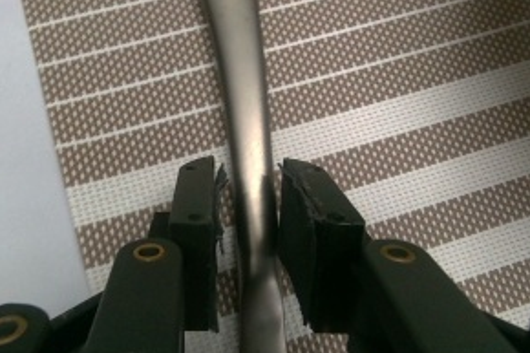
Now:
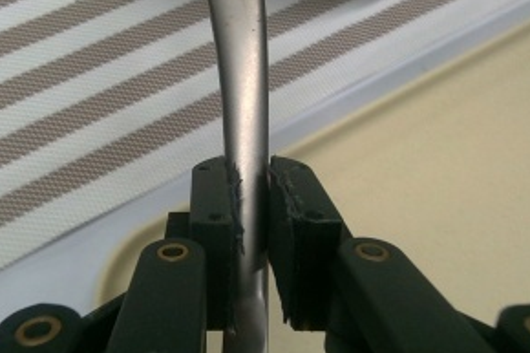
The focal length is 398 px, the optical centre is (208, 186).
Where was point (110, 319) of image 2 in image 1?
on the gripper
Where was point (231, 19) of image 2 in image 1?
moved
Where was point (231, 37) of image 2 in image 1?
moved
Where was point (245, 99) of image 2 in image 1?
moved
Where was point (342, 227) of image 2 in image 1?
on the gripper
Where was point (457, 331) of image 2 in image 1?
on the gripper
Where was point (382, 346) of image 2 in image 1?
on the gripper
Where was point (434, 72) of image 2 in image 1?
out of view
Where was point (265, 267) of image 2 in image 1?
on the gripper
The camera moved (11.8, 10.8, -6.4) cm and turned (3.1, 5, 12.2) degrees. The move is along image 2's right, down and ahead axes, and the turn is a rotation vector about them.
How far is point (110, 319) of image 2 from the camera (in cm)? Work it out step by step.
Same point in image 1: it moves with the camera, so can't triangulate
Depth ≈ 7.0 cm
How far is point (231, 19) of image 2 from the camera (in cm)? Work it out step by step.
Same point in image 1: it moved, so can't triangulate
Depth ≈ 9.6 cm
